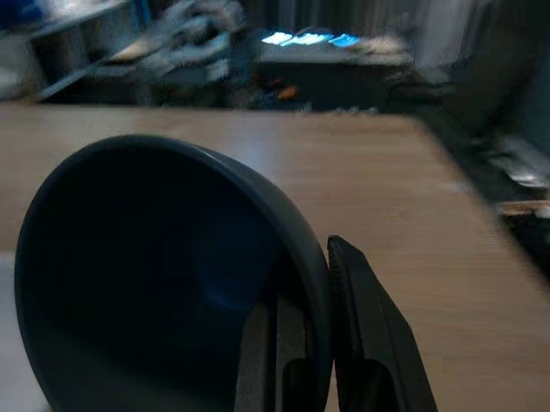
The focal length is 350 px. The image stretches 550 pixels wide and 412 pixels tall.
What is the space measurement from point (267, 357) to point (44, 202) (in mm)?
67

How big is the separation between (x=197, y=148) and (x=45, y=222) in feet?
0.16

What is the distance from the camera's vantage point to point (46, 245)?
0.310 feet

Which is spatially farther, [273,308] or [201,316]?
[201,316]

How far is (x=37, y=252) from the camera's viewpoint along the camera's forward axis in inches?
3.67

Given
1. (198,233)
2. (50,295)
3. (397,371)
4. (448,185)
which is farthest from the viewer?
(448,185)

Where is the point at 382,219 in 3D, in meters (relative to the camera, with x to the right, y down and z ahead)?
(0.108, 0.014, 0.357)

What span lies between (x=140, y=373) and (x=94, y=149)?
78 millimetres

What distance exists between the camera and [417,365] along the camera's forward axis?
2.52 inches

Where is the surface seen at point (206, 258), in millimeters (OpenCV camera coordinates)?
(-28, 21, 143)

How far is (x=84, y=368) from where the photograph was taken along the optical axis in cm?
10.4

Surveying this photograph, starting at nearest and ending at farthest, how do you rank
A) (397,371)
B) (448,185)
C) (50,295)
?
(397,371)
(50,295)
(448,185)

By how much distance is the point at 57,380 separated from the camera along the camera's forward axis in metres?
0.10

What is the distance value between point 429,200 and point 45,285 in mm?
375

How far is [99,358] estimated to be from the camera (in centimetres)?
10.9

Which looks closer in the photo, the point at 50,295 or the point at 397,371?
the point at 397,371

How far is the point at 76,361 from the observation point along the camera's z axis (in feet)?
0.34

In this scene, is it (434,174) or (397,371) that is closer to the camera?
(397,371)

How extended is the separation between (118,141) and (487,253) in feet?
1.12

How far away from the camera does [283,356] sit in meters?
0.06

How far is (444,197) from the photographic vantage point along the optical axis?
396mm

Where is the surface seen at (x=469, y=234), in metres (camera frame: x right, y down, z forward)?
(0.191, 0.028, 0.346)
